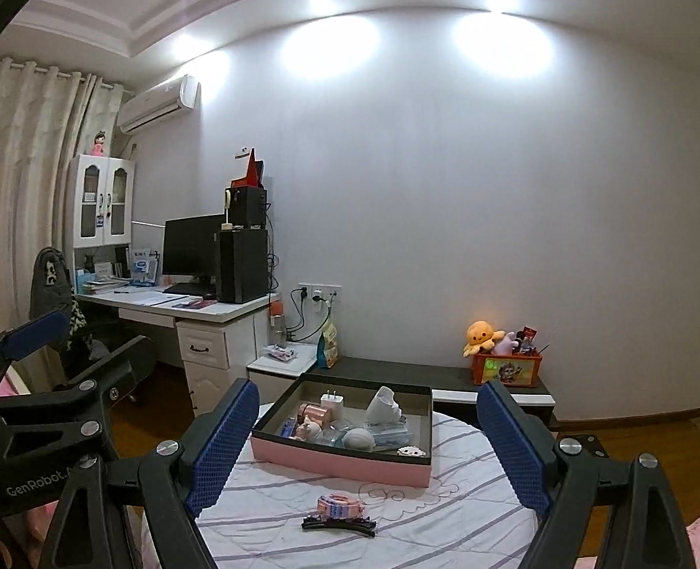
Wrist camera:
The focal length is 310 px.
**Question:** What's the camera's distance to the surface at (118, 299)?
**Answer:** It's about 151.0 cm away.

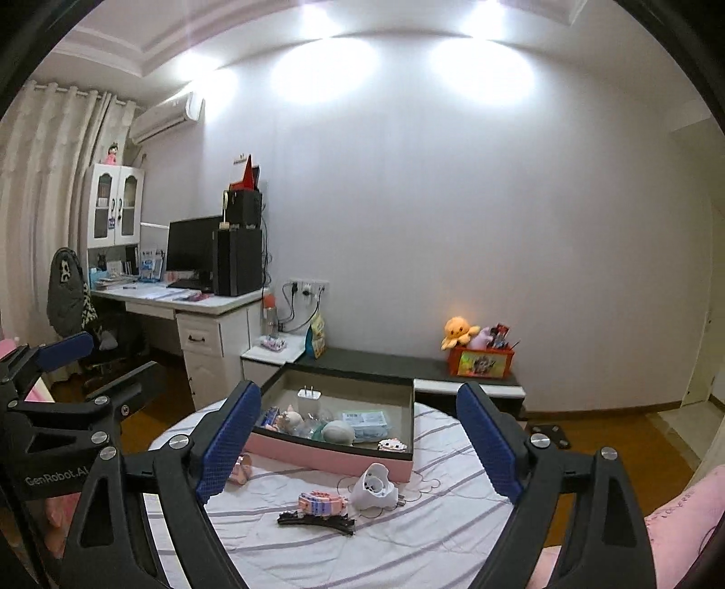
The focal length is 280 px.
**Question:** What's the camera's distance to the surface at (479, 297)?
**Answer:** It's about 143.1 cm away.

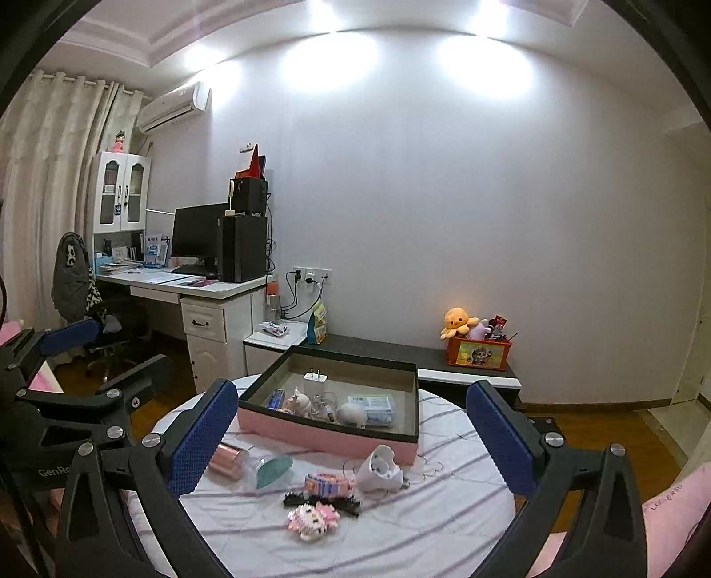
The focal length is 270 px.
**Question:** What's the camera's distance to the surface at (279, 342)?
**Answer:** It's about 141.1 cm away.

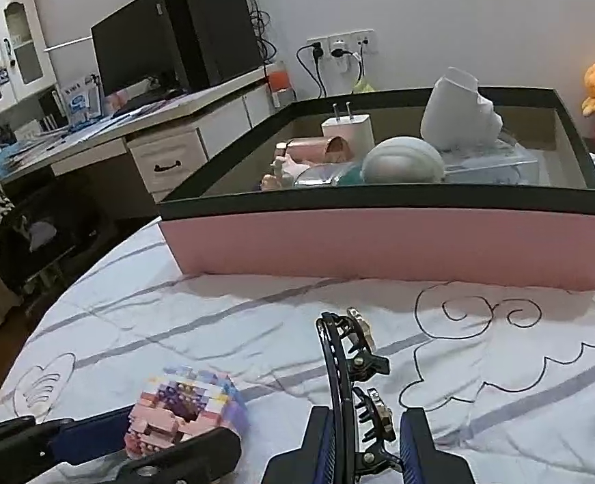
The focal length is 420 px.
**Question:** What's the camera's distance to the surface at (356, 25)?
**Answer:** It's about 129.2 cm away.

